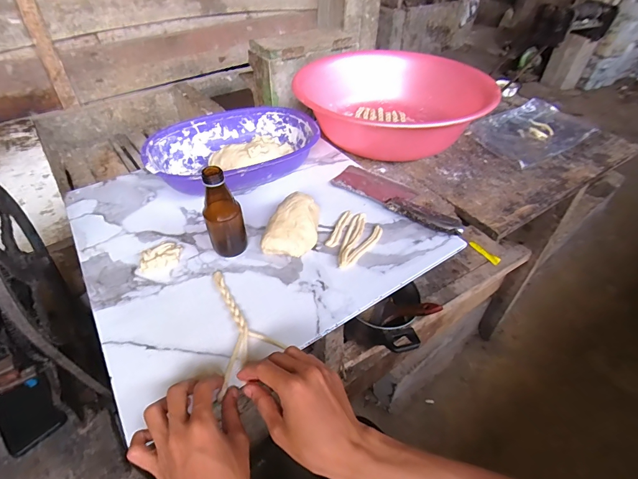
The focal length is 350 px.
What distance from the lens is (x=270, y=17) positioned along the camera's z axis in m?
1.806

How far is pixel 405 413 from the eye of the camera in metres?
1.179

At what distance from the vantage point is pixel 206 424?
11.83 inches

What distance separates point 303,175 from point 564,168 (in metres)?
0.534

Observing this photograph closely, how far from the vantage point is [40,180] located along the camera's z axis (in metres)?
1.005

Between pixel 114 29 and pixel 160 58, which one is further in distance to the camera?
pixel 160 58

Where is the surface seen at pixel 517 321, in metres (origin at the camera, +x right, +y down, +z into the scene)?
(0.809, 0.337, 1.424)

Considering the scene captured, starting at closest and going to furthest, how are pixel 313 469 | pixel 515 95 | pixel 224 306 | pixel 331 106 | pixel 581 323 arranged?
pixel 313 469 < pixel 224 306 < pixel 331 106 < pixel 515 95 < pixel 581 323

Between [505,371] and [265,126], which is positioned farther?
[505,371]

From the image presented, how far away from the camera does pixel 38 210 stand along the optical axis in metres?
0.906

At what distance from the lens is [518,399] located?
1.284m

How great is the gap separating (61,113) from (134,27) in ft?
1.504

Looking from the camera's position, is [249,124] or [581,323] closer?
[249,124]

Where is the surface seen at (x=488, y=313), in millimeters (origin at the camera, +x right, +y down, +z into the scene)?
(628, 276, 1293)

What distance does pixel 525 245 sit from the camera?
1.047m

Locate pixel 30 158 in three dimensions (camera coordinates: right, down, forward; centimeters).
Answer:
(-90.4, -25.4, 109.1)

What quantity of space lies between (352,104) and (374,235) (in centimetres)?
49.2

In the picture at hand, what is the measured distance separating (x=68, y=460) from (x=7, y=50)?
4.613 feet

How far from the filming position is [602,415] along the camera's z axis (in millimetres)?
1241

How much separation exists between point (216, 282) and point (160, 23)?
1.509m

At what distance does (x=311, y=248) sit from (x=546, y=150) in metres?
0.604

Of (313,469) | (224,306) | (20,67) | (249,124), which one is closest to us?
(313,469)

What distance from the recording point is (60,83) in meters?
1.352
